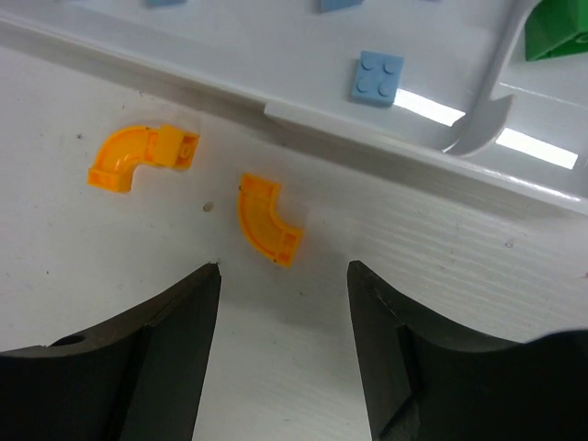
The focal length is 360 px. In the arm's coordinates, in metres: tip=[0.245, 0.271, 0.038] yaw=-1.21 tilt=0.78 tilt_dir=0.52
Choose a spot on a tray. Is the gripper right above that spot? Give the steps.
Tray: pixel (276, 50)
Where the gripper would land: (287, 265)
Error right in the image ~ -0.002 m
Error up in the image ~ 0.088 m
Image right, in the arm's axes = (cos(yaw), sin(yaw)) = (cos(-1.21), sin(-1.21)) = (0.353, -0.936)
Image up, in the arm's axes = (-sin(yaw), cos(yaw)) = (0.936, 0.353)
Move = error right * image right + error up * image up = -0.002 * (0.353, -0.936) + 0.088 * (0.936, 0.353) = (0.082, 0.033) m
New position = tip + move = (0.245, 0.271) + (0.082, 0.033) = (0.327, 0.304) m
Distance to move = sqrt(0.082**2 + 0.033**2) = 0.088 m
Lined up (within 0.02 m)? 0.088 >= 0.02, so no
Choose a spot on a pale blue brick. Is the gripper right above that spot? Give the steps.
Pale blue brick: pixel (377, 75)
Where the gripper would land: (287, 265)
Error right in the image ~ 0.037 m
Error up in the image ~ 0.074 m
Image right, in the arm's axes = (cos(yaw), sin(yaw)) = (cos(-1.21), sin(-1.21)) = (0.353, -0.936)
Image up, in the arm's axes = (-sin(yaw), cos(yaw)) = (0.936, 0.353)
Move = error right * image right + error up * image up = 0.037 * (0.353, -0.936) + 0.074 * (0.936, 0.353) = (0.082, -0.009) m
New position = tip + move = (0.245, 0.271) + (0.082, -0.009) = (0.327, 0.262) m
Distance to move = sqrt(0.082**2 + (-0.009)**2) = 0.082 m
Lined up (within 0.02 m)? 0.082 >= 0.02, so no
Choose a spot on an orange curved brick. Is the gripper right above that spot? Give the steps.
Orange curved brick: pixel (266, 220)
Where the gripper would land: (287, 265)
Error right in the image ~ -0.009 m
Error up in the image ~ 0.019 m
Image right, in the arm's axes = (cos(yaw), sin(yaw)) = (cos(-1.21), sin(-1.21)) = (0.353, -0.936)
Image up, in the arm's axes = (-sin(yaw), cos(yaw)) = (0.936, 0.353)
Move = error right * image right + error up * image up = -0.009 * (0.353, -0.936) + 0.019 * (0.936, 0.353) = (0.015, 0.015) m
New position = tip + move = (0.245, 0.271) + (0.015, 0.015) = (0.260, 0.286) m
Distance to move = sqrt(0.015**2 + 0.015**2) = 0.021 m
Lined up (within 0.02 m)? 0.021 >= 0.02, so no
